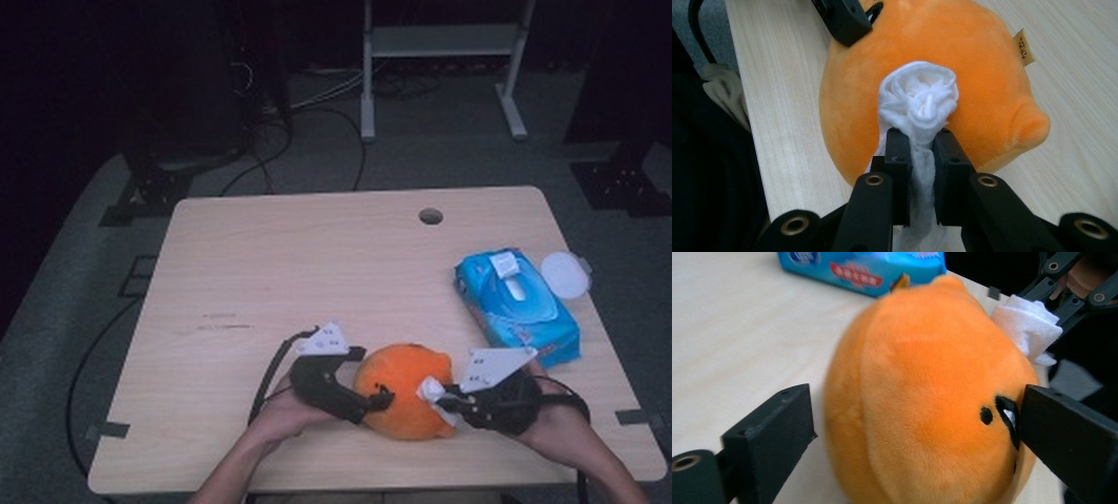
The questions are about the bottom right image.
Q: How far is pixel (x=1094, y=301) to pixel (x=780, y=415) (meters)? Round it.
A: 0.16
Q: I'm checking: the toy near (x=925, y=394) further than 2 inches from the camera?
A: yes
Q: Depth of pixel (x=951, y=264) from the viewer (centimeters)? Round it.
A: 47
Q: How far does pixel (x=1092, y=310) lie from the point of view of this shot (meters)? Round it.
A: 0.13
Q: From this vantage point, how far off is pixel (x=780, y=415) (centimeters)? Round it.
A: 7
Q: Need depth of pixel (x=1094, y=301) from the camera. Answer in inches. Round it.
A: 5
